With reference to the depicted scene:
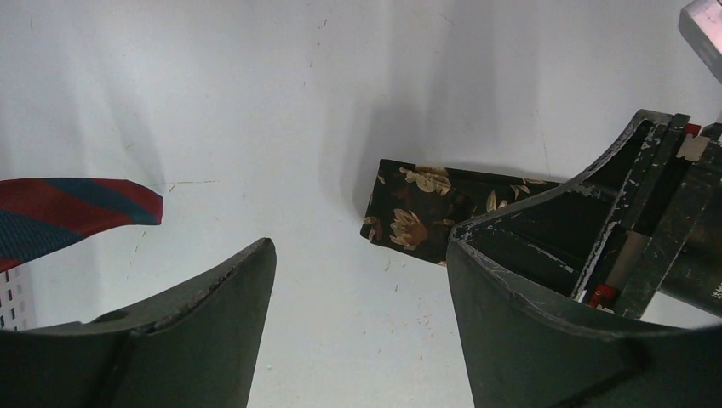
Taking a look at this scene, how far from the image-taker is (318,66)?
263mm

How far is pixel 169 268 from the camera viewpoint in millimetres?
248

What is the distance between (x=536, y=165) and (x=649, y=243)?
0.170m

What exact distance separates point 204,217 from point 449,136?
0.192m

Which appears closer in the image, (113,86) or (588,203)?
(588,203)

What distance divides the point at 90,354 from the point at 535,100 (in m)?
0.331

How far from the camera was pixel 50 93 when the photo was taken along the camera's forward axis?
0.227 m

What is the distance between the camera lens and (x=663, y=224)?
14.5 cm

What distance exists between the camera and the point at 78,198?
17.6 cm

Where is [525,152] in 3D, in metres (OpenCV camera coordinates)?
(0.136, -0.044, 0.306)

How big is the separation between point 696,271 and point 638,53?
26.3 cm

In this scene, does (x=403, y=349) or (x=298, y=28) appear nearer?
(x=298, y=28)

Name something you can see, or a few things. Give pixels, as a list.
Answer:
- red-and-blue striped tie (68,208)

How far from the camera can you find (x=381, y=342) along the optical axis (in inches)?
11.27

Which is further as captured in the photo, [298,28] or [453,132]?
[453,132]

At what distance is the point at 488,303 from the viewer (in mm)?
101

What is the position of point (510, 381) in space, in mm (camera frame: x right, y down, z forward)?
(35, 42, 86)

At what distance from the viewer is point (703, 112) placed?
346mm
